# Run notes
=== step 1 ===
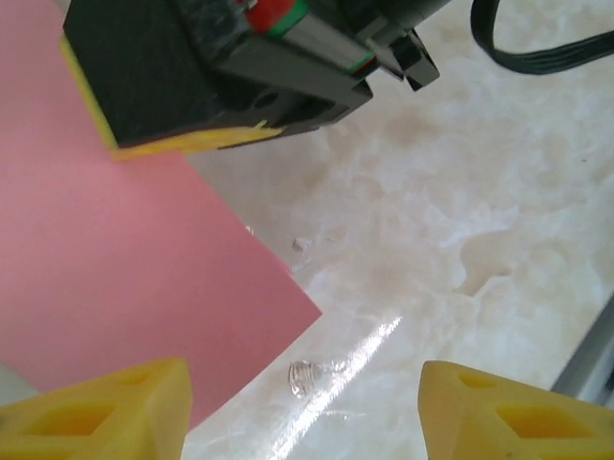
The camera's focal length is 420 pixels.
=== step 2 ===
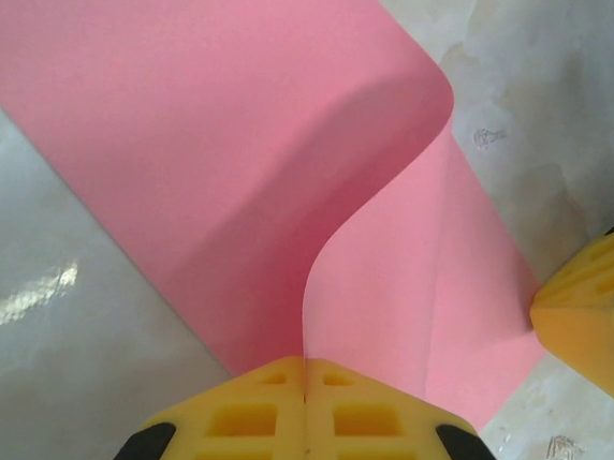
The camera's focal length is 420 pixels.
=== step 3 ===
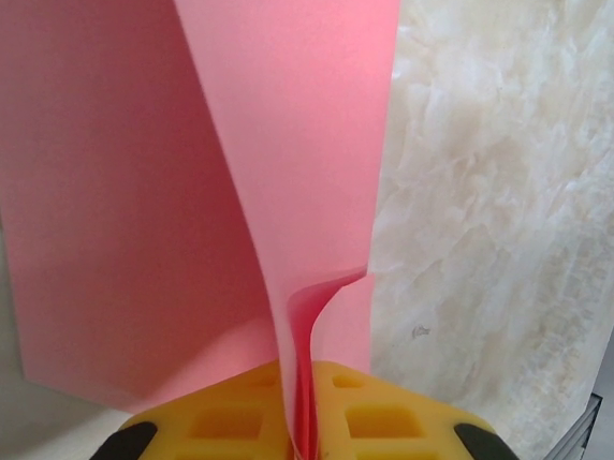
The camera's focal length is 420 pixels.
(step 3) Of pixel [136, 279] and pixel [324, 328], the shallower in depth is pixel [136, 279].
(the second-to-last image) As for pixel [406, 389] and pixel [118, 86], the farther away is pixel [406, 389].
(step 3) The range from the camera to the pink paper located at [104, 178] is 7.5 centimeters.
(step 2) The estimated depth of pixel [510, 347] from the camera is 14.1 centimeters.
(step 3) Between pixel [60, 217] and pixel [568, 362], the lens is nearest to pixel [60, 217].
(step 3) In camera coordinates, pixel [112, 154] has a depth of 7.5 centimeters.
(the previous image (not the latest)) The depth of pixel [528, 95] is 14.3 centimeters.
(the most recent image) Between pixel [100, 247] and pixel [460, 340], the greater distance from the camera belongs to pixel [460, 340].
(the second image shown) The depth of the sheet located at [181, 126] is 10.1 centimeters.
